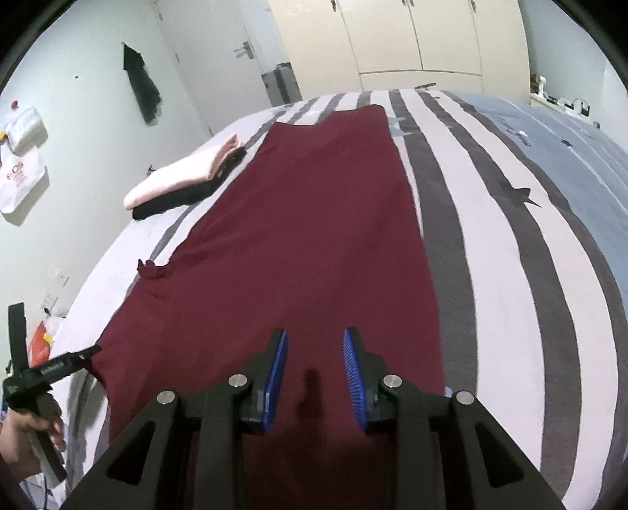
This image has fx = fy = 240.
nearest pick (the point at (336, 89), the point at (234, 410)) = point at (234, 410)
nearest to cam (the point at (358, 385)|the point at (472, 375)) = point at (358, 385)
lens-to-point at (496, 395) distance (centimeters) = 10.7
